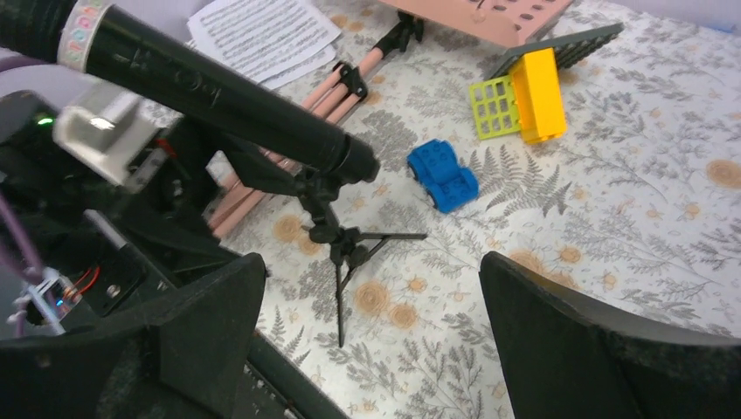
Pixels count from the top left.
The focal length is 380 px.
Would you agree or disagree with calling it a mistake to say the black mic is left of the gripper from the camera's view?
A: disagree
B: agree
A

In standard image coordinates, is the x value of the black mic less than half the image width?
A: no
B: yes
B

